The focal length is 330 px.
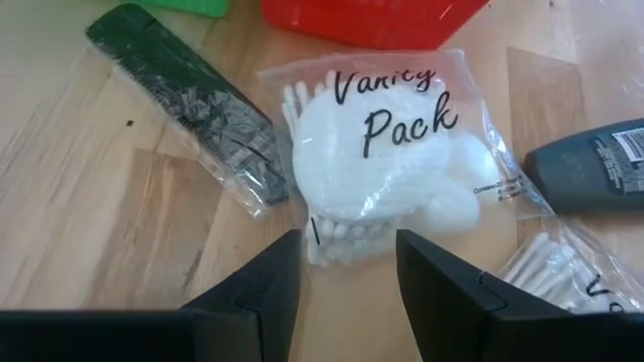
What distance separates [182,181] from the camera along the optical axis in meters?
0.133

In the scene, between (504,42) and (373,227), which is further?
(504,42)

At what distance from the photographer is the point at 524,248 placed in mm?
137

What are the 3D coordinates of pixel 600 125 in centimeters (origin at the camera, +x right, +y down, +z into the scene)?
(15.2, -3.3, 17.7)

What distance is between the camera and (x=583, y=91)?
0.185 m

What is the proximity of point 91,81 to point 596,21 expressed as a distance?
0.969ft

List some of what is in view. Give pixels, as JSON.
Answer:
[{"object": "clear packet", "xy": [391, 160]}]

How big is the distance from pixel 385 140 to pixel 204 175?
2.96 inches

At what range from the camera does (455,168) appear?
0.119m

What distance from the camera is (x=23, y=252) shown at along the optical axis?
11.6cm

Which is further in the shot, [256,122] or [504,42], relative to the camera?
[504,42]

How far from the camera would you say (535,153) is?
0.148 m

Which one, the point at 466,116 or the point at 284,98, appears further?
the point at 284,98

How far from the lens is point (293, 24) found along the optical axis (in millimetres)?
161

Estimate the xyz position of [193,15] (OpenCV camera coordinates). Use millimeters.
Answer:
(-67, -86, 165)

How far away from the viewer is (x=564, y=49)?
196 mm

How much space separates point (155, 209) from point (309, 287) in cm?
6.8

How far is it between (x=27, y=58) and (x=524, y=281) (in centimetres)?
23.1
